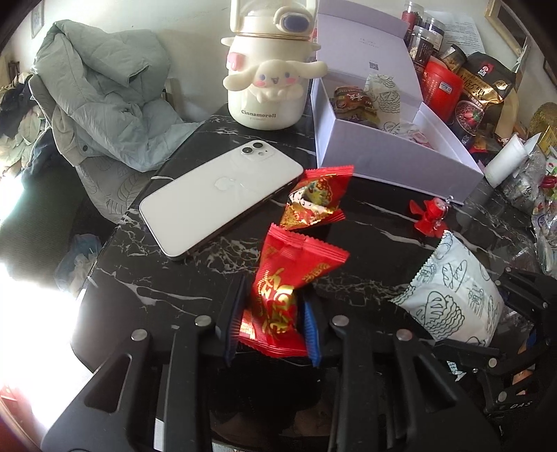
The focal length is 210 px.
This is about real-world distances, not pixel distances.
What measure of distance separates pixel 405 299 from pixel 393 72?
421 mm

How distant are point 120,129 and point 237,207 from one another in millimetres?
541

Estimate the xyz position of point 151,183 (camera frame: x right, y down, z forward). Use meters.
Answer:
(-0.122, -0.040, 0.189)

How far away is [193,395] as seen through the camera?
4.2cm

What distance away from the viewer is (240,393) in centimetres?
9.8

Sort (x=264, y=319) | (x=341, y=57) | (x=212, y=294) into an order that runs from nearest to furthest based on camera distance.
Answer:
(x=264, y=319), (x=212, y=294), (x=341, y=57)

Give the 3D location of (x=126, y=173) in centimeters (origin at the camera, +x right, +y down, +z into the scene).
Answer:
(-44.5, -15.2, 53.2)

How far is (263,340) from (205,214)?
0.103 m

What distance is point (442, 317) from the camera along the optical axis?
9.1 centimetres

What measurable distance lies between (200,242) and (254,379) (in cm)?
10.1

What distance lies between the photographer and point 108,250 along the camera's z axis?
142 mm

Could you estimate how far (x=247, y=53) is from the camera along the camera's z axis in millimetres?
161

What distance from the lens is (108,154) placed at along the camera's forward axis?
0.483 meters

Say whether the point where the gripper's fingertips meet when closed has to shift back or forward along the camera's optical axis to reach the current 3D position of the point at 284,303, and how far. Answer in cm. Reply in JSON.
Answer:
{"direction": "back", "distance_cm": 3.5}

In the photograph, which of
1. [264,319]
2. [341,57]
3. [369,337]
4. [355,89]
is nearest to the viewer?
[369,337]

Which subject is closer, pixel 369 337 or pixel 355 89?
pixel 369 337

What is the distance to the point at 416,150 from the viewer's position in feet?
0.562

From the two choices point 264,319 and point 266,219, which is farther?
point 266,219

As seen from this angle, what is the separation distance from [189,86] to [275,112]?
710 millimetres

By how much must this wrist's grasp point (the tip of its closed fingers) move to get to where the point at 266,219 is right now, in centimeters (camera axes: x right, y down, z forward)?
(-0.5, -3.7, 4.1)

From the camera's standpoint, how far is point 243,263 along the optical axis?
149 mm

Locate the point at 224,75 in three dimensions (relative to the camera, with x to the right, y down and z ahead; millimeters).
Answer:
(-173, -533, 628)

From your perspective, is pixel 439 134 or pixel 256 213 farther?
pixel 439 134

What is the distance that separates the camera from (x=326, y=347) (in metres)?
0.067

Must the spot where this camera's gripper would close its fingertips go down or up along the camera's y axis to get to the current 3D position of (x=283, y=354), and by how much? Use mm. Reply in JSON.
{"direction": "down", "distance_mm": 34}

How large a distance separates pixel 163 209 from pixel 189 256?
4.7 centimetres

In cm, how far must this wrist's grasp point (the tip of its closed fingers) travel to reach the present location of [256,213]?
6.3
